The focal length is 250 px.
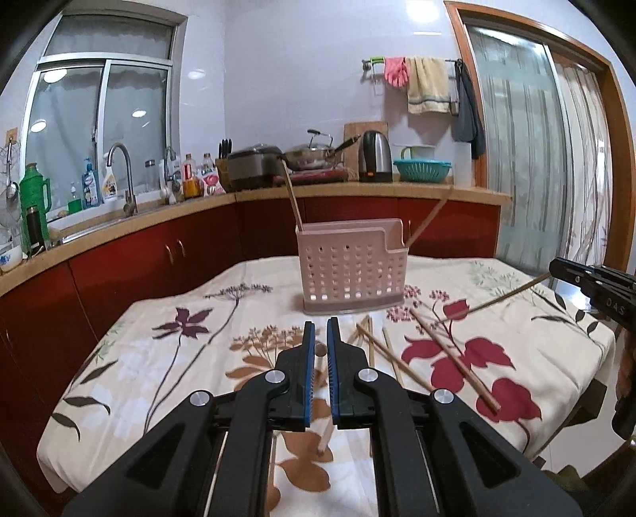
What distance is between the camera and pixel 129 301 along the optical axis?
0.604 m

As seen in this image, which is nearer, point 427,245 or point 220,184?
point 427,245

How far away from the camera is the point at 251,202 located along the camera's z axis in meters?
1.029

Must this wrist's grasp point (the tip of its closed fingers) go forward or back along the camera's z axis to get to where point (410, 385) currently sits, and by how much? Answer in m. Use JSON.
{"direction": "forward", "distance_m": 0.120}

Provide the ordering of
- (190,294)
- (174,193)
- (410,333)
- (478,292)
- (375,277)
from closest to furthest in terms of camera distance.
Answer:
(410,333)
(375,277)
(478,292)
(190,294)
(174,193)

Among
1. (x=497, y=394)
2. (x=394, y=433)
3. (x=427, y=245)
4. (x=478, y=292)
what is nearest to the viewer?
(x=394, y=433)

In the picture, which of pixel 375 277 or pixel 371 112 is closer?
pixel 375 277

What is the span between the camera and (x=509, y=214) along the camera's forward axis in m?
1.226

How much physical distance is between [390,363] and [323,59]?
165.2 cm

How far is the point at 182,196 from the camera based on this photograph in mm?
1202

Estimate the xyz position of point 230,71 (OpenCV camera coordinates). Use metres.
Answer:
(-0.699, -1.543, 1.352)

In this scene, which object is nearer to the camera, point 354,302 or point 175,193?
point 354,302

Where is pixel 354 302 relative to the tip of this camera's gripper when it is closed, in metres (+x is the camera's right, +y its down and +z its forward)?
(0.060, 0.024, 0.280)

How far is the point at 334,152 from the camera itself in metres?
1.010

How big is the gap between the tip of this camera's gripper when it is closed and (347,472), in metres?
0.154

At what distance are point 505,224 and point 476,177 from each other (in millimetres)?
493

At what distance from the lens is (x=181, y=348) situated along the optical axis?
330 millimetres

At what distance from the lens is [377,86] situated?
3.559 ft

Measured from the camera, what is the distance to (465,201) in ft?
2.228

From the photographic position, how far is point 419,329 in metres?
0.354

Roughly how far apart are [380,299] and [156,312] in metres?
0.463

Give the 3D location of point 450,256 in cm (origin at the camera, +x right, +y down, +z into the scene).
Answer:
(47.0, -4.1, 78.1)

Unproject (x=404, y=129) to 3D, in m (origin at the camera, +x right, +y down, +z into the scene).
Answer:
(0.471, -0.764, 1.136)

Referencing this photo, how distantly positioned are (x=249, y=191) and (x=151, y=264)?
1.820 feet

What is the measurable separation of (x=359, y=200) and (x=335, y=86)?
3.016 ft

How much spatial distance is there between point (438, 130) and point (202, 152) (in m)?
1.503

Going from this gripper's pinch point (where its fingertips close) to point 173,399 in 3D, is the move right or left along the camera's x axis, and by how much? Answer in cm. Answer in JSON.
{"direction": "left", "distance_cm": 18.4}
